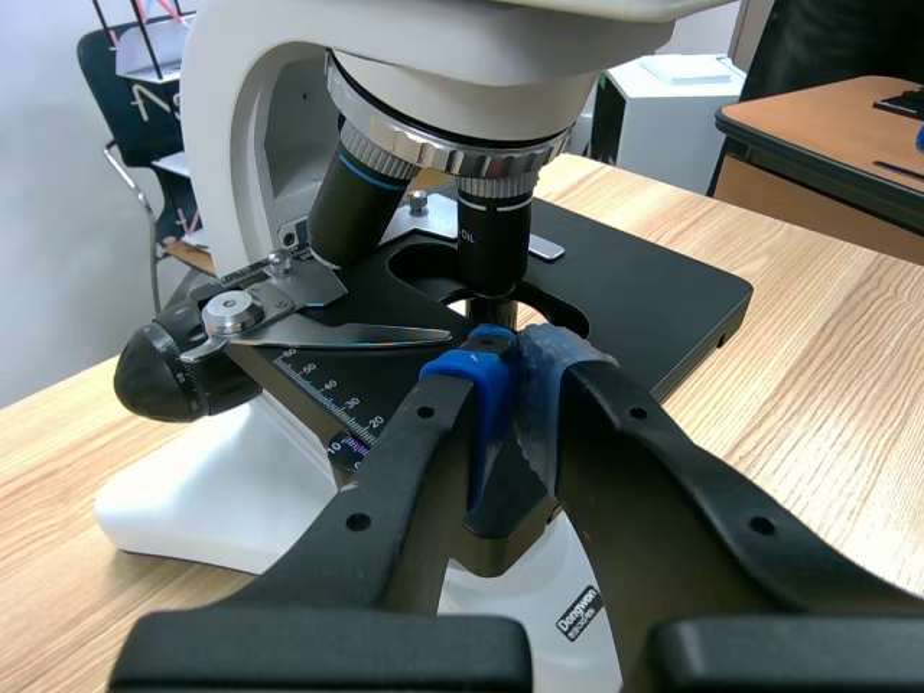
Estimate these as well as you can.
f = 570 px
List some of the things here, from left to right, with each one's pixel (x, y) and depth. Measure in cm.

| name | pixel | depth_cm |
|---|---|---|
| black chair | [140, 117] | 101.9 |
| white microscope | [259, 129] | 18.9 |
| brown desk | [810, 156] | 76.3 |
| brown desk | [817, 397] | 41.3 |

